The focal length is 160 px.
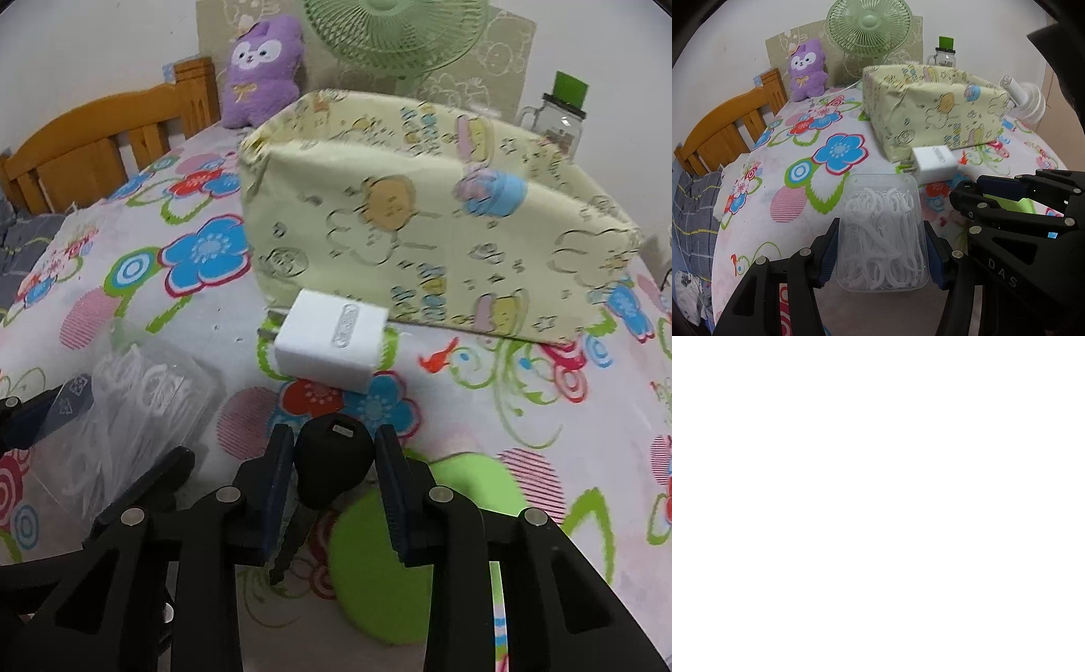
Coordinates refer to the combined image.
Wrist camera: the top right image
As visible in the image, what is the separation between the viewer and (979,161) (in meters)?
0.193

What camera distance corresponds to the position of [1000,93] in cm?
14.5

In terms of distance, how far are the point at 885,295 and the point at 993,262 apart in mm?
90

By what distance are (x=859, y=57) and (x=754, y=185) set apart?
1.781 ft

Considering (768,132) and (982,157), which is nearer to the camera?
(982,157)

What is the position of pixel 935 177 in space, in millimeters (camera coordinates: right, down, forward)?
(61, -4, 167)

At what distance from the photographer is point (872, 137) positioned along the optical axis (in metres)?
0.241

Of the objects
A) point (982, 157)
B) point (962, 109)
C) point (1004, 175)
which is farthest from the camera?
point (982, 157)

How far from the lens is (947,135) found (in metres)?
0.180

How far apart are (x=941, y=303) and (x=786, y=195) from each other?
205mm

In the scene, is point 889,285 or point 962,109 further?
point 962,109

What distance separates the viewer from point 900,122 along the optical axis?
0.497 feet

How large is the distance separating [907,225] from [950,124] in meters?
0.130

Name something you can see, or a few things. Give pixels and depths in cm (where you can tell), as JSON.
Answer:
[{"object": "flowered tablecloth", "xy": [816, 164], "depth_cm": 20.9}, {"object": "clear rectangular plastic box", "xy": [882, 232]}, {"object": "pale yellow cartoon-print fabric bin", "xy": [932, 114], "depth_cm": 15.0}]

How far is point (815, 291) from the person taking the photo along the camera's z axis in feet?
0.342

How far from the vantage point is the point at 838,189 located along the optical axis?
0.178m

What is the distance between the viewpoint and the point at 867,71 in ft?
0.628

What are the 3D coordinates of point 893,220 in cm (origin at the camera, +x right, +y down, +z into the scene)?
(0.9, 2.8, 10.9)
